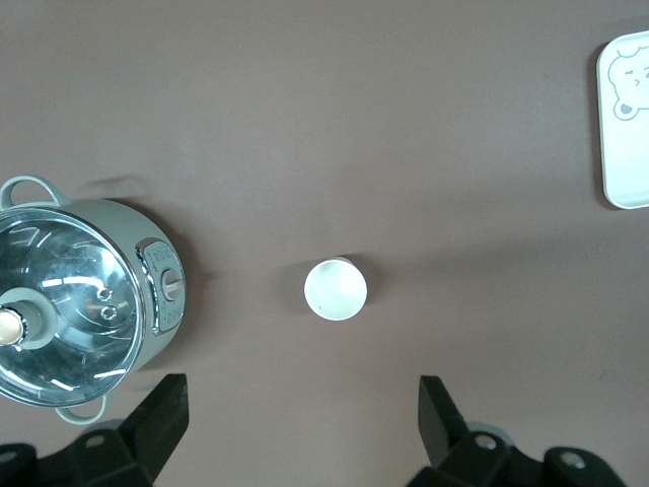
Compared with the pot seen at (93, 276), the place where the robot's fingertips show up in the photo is lower.
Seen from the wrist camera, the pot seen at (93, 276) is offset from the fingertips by 29.1 cm left.
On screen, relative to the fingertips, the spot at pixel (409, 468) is lower.
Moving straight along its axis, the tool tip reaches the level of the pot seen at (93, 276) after 33.7 cm.
